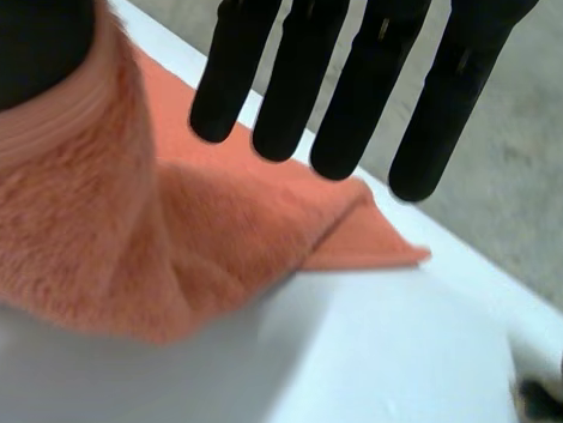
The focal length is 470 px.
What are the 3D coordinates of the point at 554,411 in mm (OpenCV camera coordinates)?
(145, 107, 259)

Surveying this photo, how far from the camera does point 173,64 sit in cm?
50.3

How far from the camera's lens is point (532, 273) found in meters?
0.54

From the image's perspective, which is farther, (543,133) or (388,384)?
(543,133)

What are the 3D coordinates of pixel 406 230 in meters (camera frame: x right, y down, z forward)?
(0.120, 0.019, 0.463)

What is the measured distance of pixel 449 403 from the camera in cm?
26.4

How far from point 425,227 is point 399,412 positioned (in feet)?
0.98

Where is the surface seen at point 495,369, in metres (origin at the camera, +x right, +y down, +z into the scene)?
(0.140, 0.104, 0.318)

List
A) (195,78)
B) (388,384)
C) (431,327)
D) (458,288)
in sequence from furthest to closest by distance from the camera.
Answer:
(195,78), (458,288), (431,327), (388,384)

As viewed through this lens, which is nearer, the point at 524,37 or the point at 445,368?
the point at 445,368

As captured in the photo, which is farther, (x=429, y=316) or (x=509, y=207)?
(x=509, y=207)

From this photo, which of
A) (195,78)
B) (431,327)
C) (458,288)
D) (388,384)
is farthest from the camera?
(195,78)

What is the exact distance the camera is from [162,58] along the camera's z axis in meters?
0.50

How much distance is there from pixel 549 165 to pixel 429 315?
271mm

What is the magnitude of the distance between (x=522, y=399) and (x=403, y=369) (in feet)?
0.25

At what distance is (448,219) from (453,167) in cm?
6.1

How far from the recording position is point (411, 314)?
0.32 m

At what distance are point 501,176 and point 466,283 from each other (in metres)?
0.15

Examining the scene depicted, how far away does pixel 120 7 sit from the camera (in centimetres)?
55.5

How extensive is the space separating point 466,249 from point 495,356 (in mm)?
203

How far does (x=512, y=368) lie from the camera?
32.9 cm

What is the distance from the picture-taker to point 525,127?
1.636 ft

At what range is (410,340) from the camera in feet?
0.96
